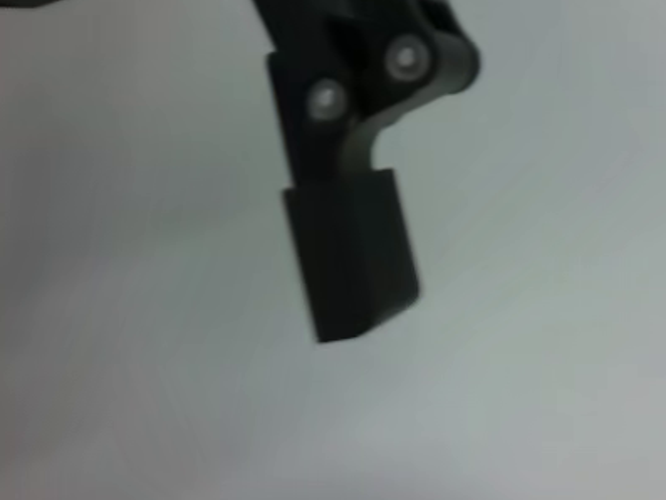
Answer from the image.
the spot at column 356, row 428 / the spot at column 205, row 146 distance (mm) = 76
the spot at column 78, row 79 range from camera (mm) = 253
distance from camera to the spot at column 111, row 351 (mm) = 232
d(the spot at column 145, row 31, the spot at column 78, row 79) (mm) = 21
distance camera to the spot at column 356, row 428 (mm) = 222
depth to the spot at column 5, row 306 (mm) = 237
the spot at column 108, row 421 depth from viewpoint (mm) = 227
